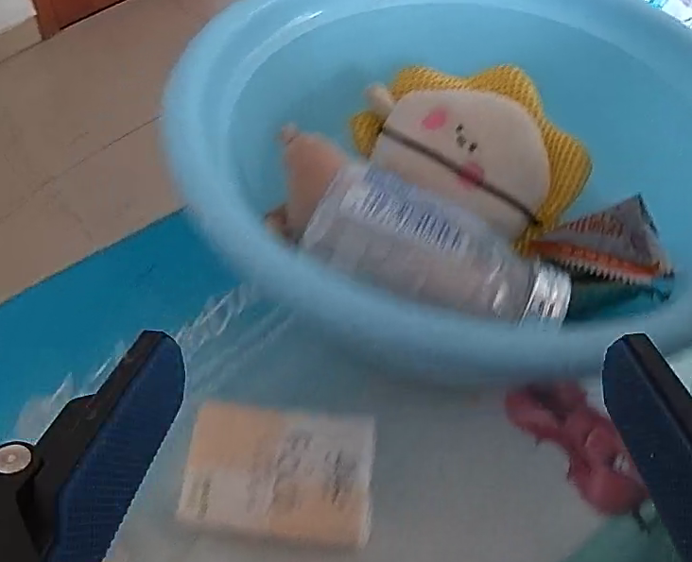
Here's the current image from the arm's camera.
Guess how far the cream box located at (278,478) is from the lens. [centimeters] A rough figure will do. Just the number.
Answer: 19
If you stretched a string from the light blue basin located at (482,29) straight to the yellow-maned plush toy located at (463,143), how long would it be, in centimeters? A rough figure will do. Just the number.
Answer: 11
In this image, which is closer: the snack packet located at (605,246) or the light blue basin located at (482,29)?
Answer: snack packet
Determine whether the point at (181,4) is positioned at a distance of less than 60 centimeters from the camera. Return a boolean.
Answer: false
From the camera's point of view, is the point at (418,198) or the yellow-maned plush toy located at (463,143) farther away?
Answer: yellow-maned plush toy located at (463,143)
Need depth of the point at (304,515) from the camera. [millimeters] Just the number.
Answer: 183
